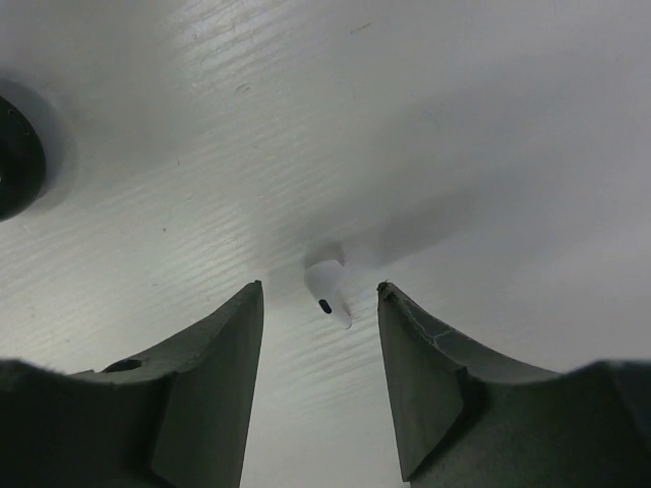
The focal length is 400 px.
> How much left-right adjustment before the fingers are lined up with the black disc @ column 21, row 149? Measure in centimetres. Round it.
10 centimetres left
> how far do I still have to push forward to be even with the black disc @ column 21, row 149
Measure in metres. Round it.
around 0.03 metres
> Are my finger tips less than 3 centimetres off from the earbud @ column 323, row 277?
yes
